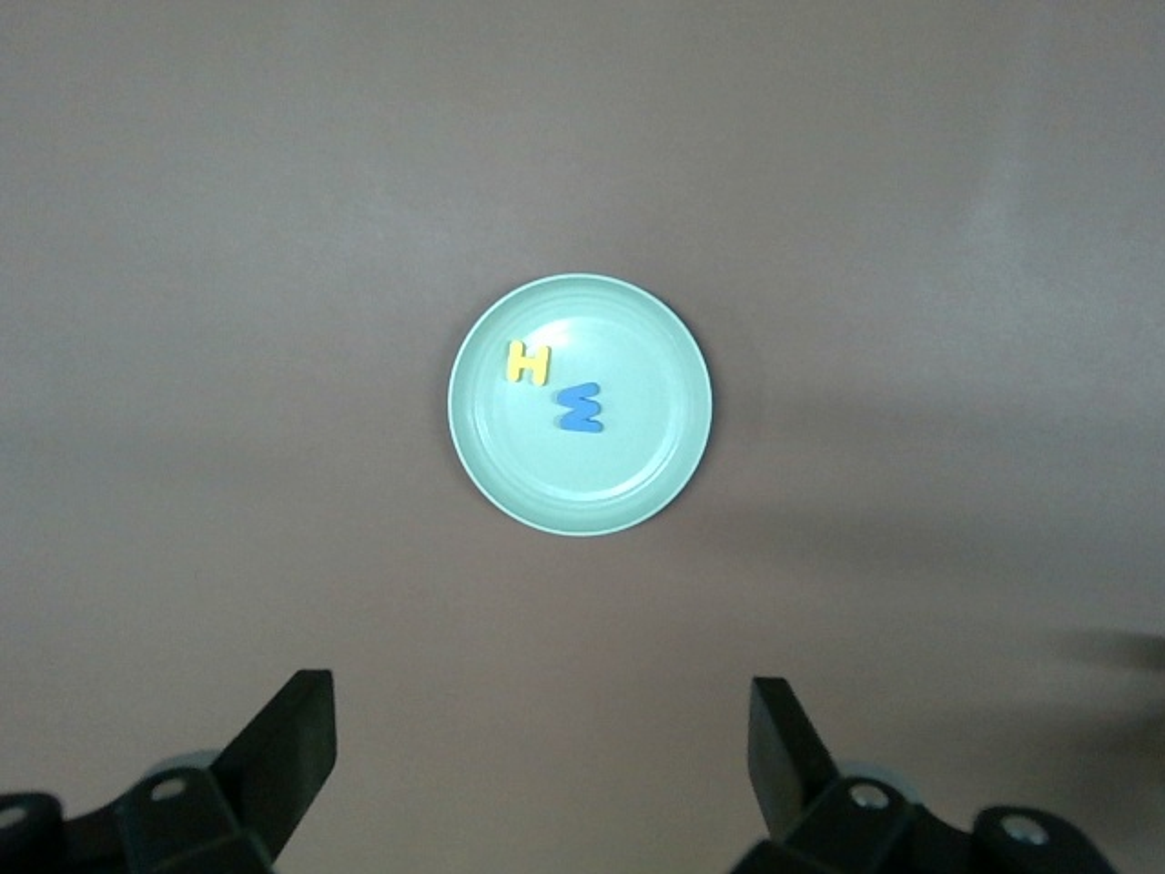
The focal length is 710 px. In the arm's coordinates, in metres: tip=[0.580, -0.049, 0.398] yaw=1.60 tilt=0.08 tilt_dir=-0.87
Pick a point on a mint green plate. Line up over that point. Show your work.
Mint green plate: at (638, 474)
Where the gripper would land: (605, 455)
Gap right in the picture ~ 0.026 m
Gap up in the picture ~ -0.016 m
Picture right, in the arm's axes = (cos(yaw), sin(yaw)) = (cos(1.60), sin(1.60)) = (-0.029, 1.000)
Picture up, in the arm's axes = (-sin(yaw), cos(yaw)) = (-1.000, -0.029)
Move = gap right * picture right + gap up * picture up = 0.026 * (-0.029, 1.000) + (-0.016) * (-1.000, -0.029) = (0.015, 0.026) m
Goal = tip + move = (0.580, -0.049) + (0.015, 0.026) = (0.595, -0.023) m
Length of the move = sqrt(0.015**2 + 0.026**2) = 0.030 m
Lined up before moving (within 0.02 m)? 0.030 >= 0.02, so no
